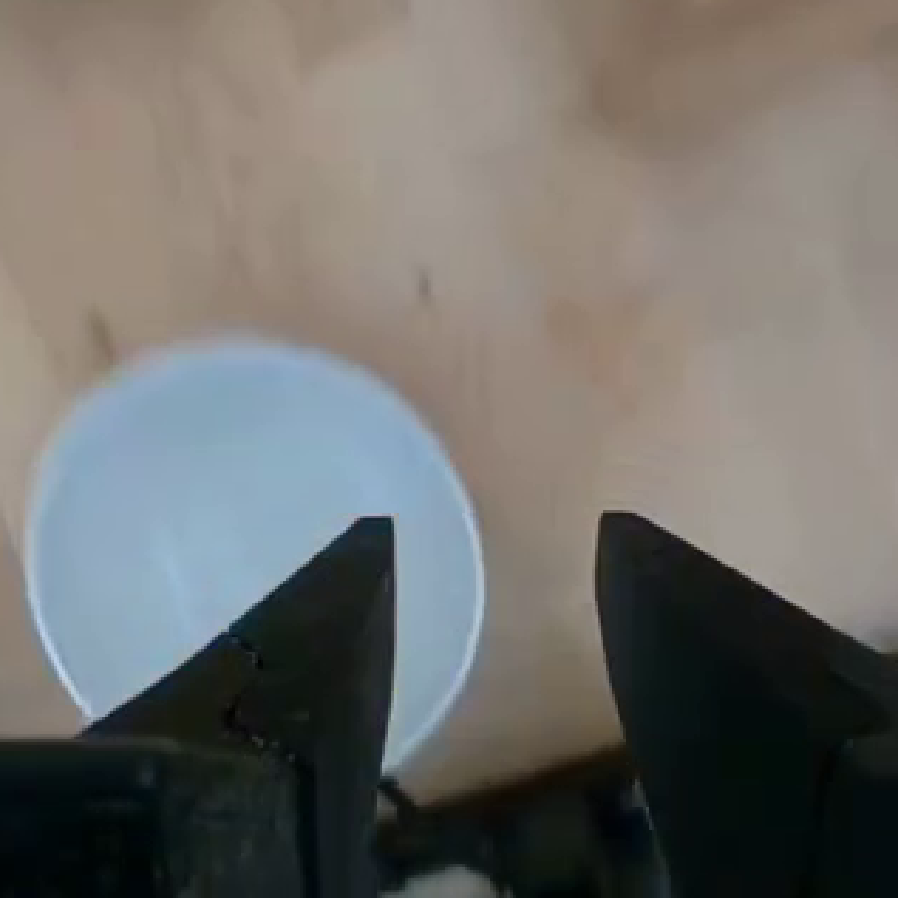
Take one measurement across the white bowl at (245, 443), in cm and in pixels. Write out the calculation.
Physical size ≈ 18.2 cm
Opposite edges: (31, 504), (483, 582)
Size in the image = √((483 - 31)² + (582 - 504)²) = 459 px
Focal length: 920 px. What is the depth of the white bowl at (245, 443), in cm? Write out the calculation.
Depth = focal length × physical size / size in the image = 920 × 18.2 / 459 = 36.5 cm
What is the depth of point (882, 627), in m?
0.338
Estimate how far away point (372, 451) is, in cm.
35.2
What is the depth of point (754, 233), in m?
0.327
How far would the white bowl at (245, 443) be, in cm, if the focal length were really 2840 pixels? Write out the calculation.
Depth = focal length × physical size / size in the image = 2840 × 18.2 / 459 = 112.6 cm
